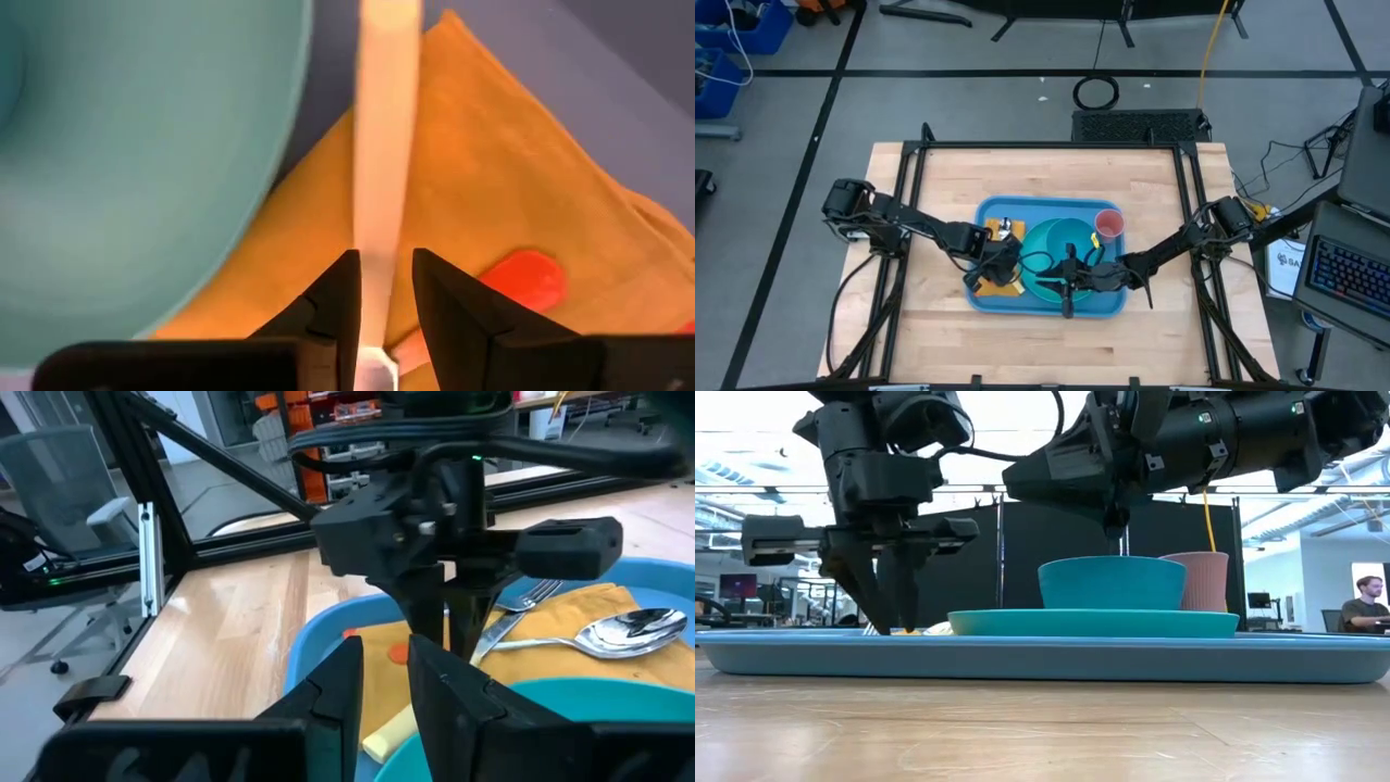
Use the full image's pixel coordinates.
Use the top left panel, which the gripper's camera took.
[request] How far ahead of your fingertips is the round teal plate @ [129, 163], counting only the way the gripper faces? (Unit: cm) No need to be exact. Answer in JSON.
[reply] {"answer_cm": 4}
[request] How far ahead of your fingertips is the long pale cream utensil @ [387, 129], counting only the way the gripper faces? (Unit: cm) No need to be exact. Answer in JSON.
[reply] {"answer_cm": 1}
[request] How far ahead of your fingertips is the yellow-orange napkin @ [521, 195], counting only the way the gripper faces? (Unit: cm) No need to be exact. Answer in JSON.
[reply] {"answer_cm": 1}
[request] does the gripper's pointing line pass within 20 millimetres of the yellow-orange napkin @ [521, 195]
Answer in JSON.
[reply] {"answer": false}
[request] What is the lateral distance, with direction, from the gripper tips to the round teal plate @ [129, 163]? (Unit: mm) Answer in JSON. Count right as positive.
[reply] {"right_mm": -101}
